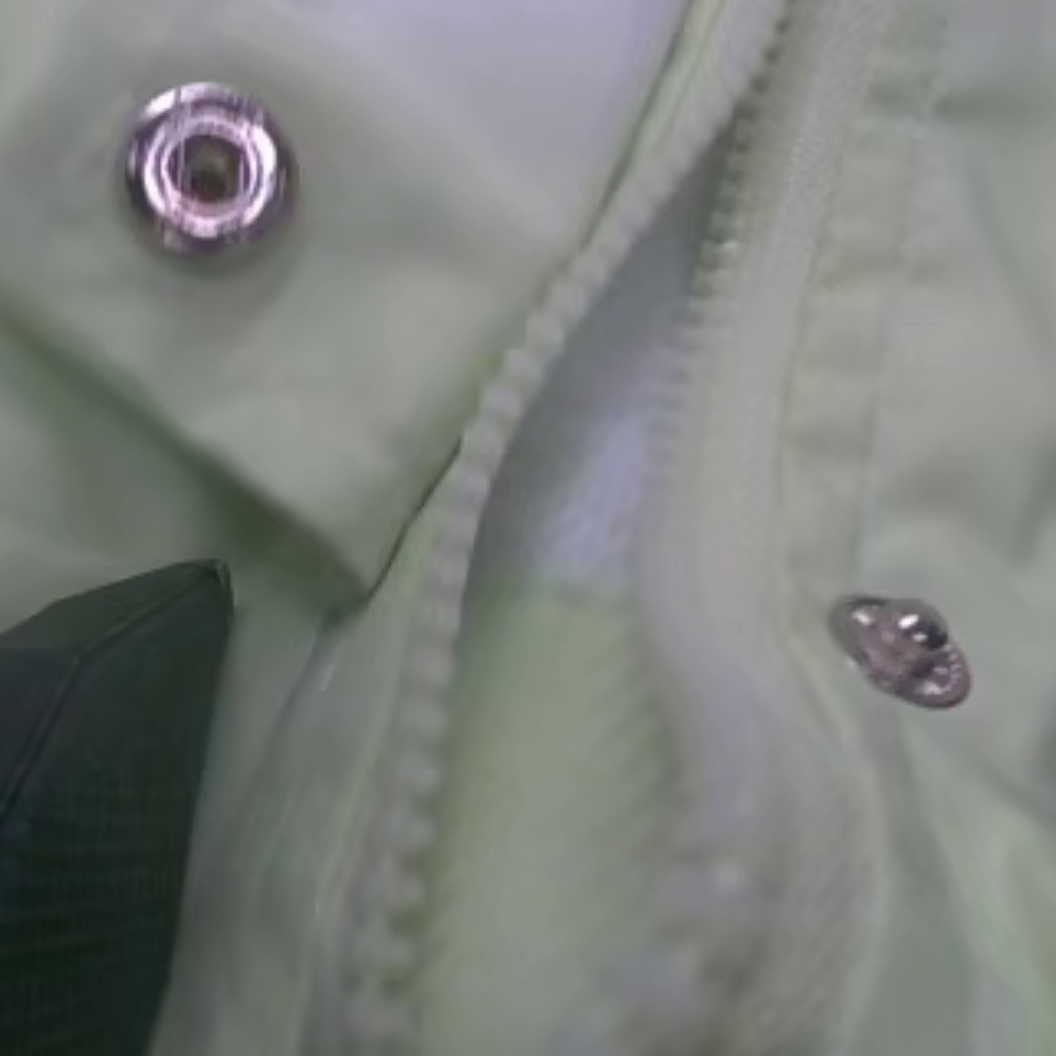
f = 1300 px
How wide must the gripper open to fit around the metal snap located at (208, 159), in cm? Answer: 1.1
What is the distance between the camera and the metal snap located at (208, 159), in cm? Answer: 9.0
